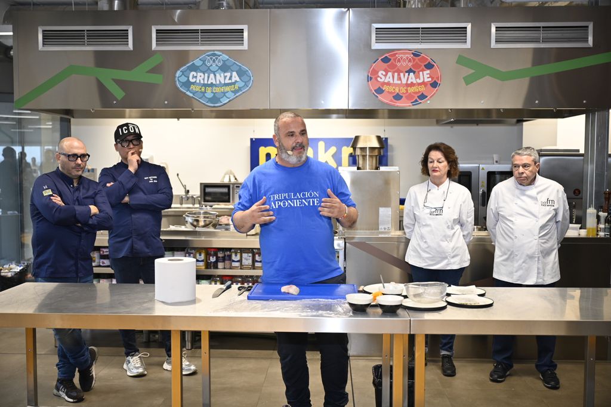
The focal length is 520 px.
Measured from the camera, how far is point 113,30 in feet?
13.5

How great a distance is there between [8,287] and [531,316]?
538 cm

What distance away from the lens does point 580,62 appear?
404 centimetres

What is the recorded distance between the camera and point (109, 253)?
3.87m

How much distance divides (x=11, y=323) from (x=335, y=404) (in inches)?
60.9

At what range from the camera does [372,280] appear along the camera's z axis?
14.1 feet

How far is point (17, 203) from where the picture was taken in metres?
6.51

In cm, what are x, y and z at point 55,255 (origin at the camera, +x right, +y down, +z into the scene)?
(-159, 33, 331)

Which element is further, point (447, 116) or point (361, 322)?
point (447, 116)

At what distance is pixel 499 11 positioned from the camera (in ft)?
13.2

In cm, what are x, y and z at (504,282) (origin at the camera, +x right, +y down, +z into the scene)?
(143, 57, 373)

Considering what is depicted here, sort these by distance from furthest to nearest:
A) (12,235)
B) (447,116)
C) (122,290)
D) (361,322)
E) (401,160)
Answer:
(401,160), (12,235), (447,116), (122,290), (361,322)

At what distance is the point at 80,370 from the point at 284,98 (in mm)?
2439

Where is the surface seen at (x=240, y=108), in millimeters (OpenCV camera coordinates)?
(-510, -745, 4102)

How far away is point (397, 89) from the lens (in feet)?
13.4

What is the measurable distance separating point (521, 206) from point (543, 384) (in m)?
1.28

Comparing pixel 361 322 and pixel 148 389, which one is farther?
pixel 148 389

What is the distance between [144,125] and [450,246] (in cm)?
546

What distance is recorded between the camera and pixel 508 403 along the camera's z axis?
343 cm

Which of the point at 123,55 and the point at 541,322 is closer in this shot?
the point at 541,322

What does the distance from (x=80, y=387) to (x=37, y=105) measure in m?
2.22

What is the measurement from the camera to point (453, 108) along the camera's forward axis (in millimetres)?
4094

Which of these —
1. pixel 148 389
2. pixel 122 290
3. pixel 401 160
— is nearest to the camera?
pixel 122 290
